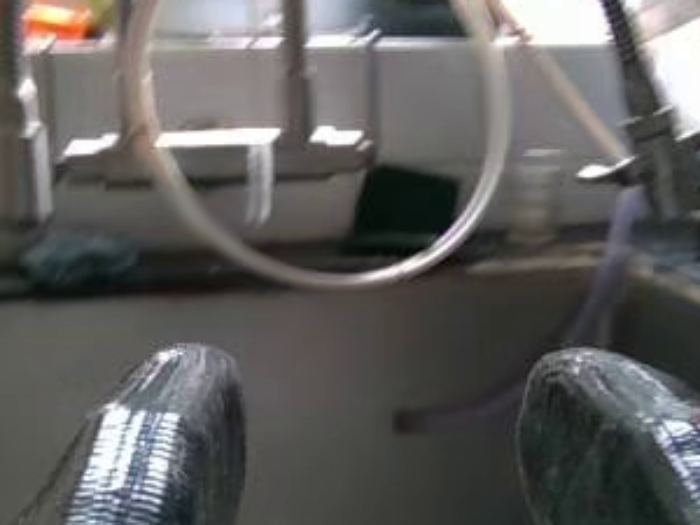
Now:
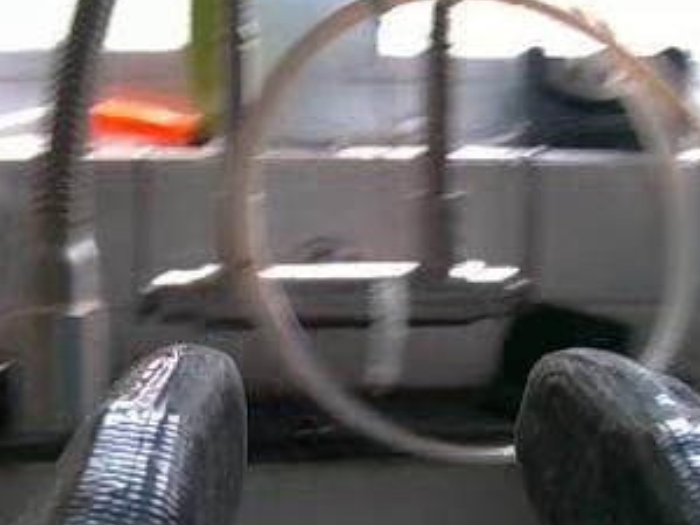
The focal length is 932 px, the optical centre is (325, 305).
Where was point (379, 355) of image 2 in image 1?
[255, 205]
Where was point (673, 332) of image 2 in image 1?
[495, 184]
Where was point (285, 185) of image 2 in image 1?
[171, 71]
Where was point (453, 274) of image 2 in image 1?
[313, 138]
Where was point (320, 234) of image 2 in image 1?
[201, 111]
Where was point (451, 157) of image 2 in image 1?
[307, 45]
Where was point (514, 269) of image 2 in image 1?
[360, 133]
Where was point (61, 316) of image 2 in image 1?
[13, 138]
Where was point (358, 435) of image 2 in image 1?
[243, 272]
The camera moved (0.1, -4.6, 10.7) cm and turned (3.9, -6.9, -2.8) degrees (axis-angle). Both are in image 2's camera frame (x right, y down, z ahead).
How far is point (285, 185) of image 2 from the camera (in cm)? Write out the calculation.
In image 1: (171, 71)
Lens distortion: small
Corrected for the turn = (171, 71) rotated by (-3.9, 6.9, 2.8) degrees = (296, 135)
Parallax in y = 135 − 185 = -50 px
Pixels from centre = 135 − 305 = -170 px
Depth = (focal length × move down − pixels from centre × move ahead) ÷ parallax = (932 × (-4.6) − (-170) × 10.7) ÷ (-50) = (-4287.2 − (-1819)) ÷ (-50) = -2468.2 ÷ (-50) = 49.4 cm
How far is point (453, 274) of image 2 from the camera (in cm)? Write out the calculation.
In image 1: (313, 138)
Lens distortion: small
Corrected for the turn = (313, 138) rotated by (-3.9, 6.9, 2.8) degrees = (432, 204)
Parallax in y = 204 − 274 = -70 px
Pixels from centre = 204 − 305 = -101 px
Depth = (focal length × move down − pixels from centre × move ahead) ÷ parallax = (932 × (-4.6) − (-101) × 10.7) ÷ (-70) = (-4287.2 − (-1080.7)) ÷ (-70) = -3206.5 ÷ (-70) = 45.8 cm
